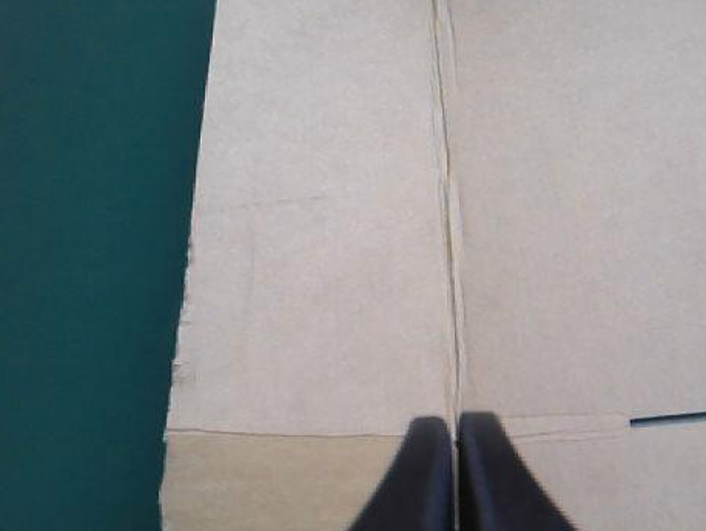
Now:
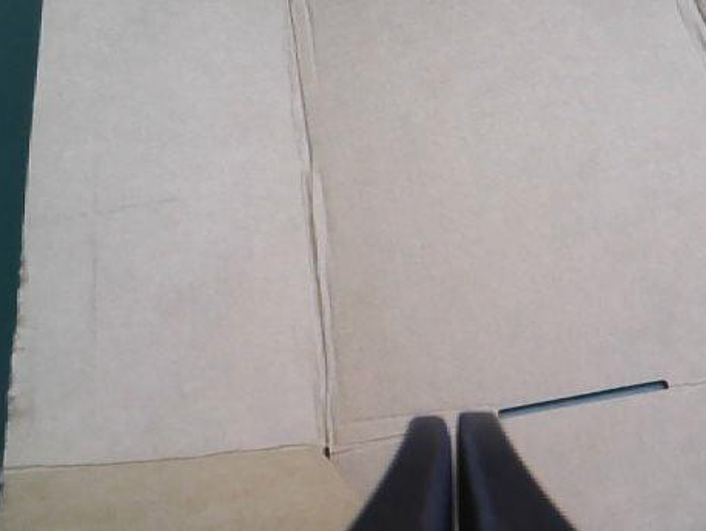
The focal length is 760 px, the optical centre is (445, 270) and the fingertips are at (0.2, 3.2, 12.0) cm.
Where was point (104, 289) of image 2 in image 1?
[260, 275]
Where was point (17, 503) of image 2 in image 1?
[182, 458]
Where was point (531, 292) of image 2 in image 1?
[665, 305]
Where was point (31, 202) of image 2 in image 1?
[200, 192]
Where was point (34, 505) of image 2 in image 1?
[198, 461]
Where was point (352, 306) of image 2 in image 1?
[484, 308]
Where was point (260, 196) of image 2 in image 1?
[400, 198]
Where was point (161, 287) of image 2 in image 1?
[309, 277]
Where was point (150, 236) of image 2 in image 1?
[301, 230]
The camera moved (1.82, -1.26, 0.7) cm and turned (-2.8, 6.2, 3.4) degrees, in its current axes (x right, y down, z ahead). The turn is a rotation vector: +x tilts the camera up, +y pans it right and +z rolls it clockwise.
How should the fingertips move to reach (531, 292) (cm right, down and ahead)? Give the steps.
Same point in image 1: (665, 305)
Lens distortion: small
Corrected for the turn = (665, 305) rotated by (2.8, -6.2, -3.4) degrees = (579, 257)
Parallax in x = 579 - 531 = 48 px
Pixels from centre = 579 - 445 = 134 px
Depth = (focal length * move right - pixels from centre * move ahead) / parallax = (760 * 1.82 - 134 * 0.7) / 48 = (1383.2 - 93.8) / 48 = 1289.4 / 48 = 26.9 cm
Right of the camera = (x - centre x) * depth / focal length = (531 - 445) * 26.9 / 760 = 3.0 cm
Down from the camera = (y - centre y) * depth / focal length = (292 - 270) * 26.9 / 760 = 0.8 cm
Offset = (right, down, depth) - fingertips = (3.0, 0.8, 26.9) - (0.2, 3.2, 12.0) = (2.8, -2.4, 14.9) cm
Would the fingertips close on that exact spot? no
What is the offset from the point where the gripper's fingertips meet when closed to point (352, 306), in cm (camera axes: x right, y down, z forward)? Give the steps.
Same point in image 1: (484, 308)
Lens distortion: small
Corrected for the turn = (484, 308) rotated by (2.8, -6.2, -3.4) degrees = (403, 271)
Parallax in x = 403 - 352 = 51 px
Pixels from centre = 403 - 445 = -42 px
Depth = (focal length * move right - pixels from centre * move ahead) / parallax = (760 * 1.82 - (-42) * 0.7) / 51 = (1383.2 - (-29.4)) / 51 = 1412.6 / 51 = 27.7 cm
Right of the camera = (x - centre x) * depth / focal length = (352 - 445) * 27.7 / 760 = -3.4 cm
Down from the camera = (y - centre y) * depth / focal length = (306 - 270) * 27.7 / 760 = 1.3 cm
Offset = (right, down, depth) - fingertips = (-3.4, 1.3, 27.7) - (0.2, 3.2, 12.0) = (-3.6, -1.9, 15.7) cm
Would the fingertips close on that exact spot? no
